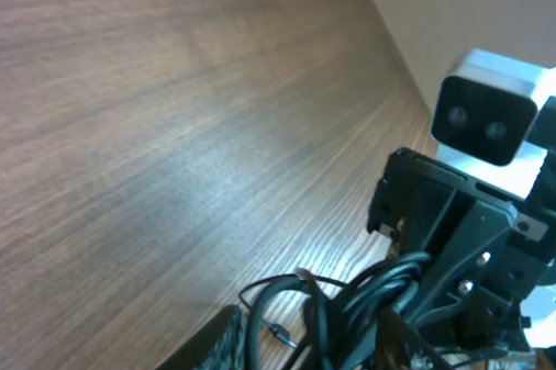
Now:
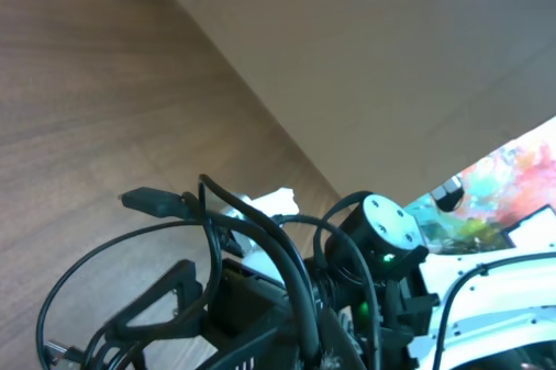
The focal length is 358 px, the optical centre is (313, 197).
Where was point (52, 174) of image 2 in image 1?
[155, 32]
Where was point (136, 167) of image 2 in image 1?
[241, 44]
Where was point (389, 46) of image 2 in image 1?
out of view
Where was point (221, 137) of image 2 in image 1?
[328, 29]
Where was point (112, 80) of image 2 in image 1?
out of view
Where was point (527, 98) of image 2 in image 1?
out of view
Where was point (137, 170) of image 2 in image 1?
[242, 48]
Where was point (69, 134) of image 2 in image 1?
out of view
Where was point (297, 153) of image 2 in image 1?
[402, 65]
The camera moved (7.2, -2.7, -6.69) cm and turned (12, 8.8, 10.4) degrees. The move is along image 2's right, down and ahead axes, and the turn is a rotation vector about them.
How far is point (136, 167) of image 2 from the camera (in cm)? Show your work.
Same point in image 1: (241, 44)
Lens distortion: small
Corrected for the turn = (241, 44) rotated by (-12, -8.8, -10.4) degrees = (168, 141)
Shift in x = 168 − 136 = 32 px
Pixels from centre = 168 − 313 = -145 px
Depth = (focal length × move right − pixels from centre × move ahead) / shift = (358 × 7.2 − (-145) × (-6.69)) / 32 = (2577.6 − 970.05) / 32 = 1607.55 / 32 = 50.2 cm
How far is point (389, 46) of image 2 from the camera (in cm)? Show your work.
Same point in image 1: out of view, so can't triangulate
Depth by eye ≈ 80.9 cm
